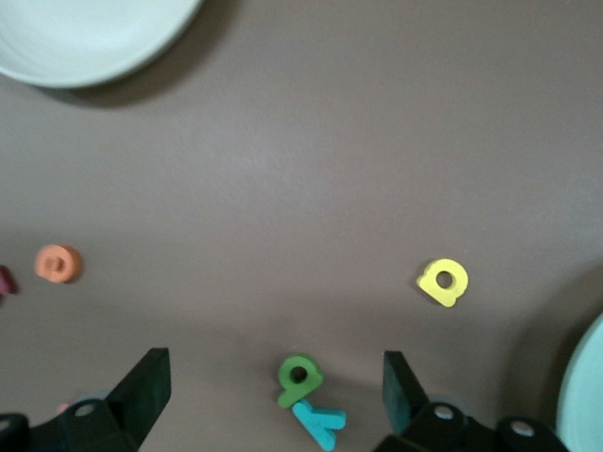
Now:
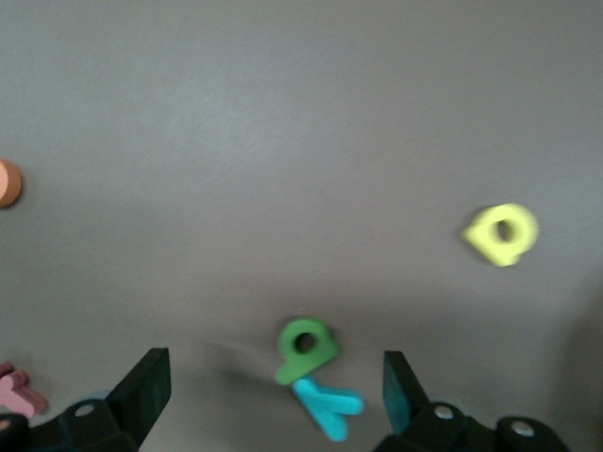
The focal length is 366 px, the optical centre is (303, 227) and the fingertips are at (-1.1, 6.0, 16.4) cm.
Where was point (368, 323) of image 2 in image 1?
[348, 356]
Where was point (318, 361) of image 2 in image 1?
[311, 388]
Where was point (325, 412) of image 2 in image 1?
[318, 428]
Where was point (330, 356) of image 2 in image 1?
[319, 384]
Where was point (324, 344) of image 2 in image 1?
[314, 374]
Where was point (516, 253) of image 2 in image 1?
[456, 296]
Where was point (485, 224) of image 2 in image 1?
[431, 274]
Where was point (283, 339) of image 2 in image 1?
[282, 371]
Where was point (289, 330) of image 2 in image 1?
[286, 365]
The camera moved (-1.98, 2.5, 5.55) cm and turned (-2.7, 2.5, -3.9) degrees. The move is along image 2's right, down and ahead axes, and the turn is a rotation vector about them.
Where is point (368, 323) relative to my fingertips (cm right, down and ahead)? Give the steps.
Match in image 1: (348, 356)
Lens distortion: small
Without the rotation = (348, 356) rotated by (2.7, -2.5, 3.9) degrees = (323, 339)
Parallax in x = 323 - 368 = -45 px
Pixels from centre = 323 - 303 = 20 px
Depth = (focal length × move right - pixels from centre × move ahead) / parallax = (366 × (-1.98) - 20 × 5.55) / (-45) = (-724.68 - 111) / (-45) = -835.68 / (-45) = 18.6 cm
Right of the camera = (x - centre x) × depth / focal length = (368 - 303) × 18.6 / 366 = 3.3 cm
Down from the camera = (y - centre y) × depth / focal length = (323 - 227) × 18.6 / 366 = 4.9 cm
From the fingertips = (right, down, depth) - fingertips = (3.3, 4.9, 18.6) - (-1.1, 6.0, 16.4) = (4.4, -1.1, 2.2) cm
Between the fingers? no
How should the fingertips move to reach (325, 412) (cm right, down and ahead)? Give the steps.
Match in image 1: (318, 428)
Lens distortion: small
Without the rotation = (318, 428) rotated by (2.7, -2.5, 3.9) degrees = (289, 406)
Parallax in x = 289 - 325 = -36 px
Pixels from centre = 289 - 303 = -14 px
Depth = (focal length × move right - pixels from centre × move ahead) / parallax = (366 × (-1.98) - (-14) × 5.55) / (-36) = (-724.68 - (-77.7)) / (-36) = -646.98 / (-36) = 18.0 cm
Right of the camera = (x - centre x) × depth / focal length = (325 - 303) × 18.0 / 366 = 1.1 cm
Down from the camera = (y - centre y) × depth / focal length = (412 - 227) × 18.0 / 366 = 9.1 cm
From the fingertips = (right, down, depth) - fingertips = (1.1, 9.1, 18.0) - (-1.1, 6.0, 16.4) = (2.2, 3.1, 1.6) cm
Between the fingers? no
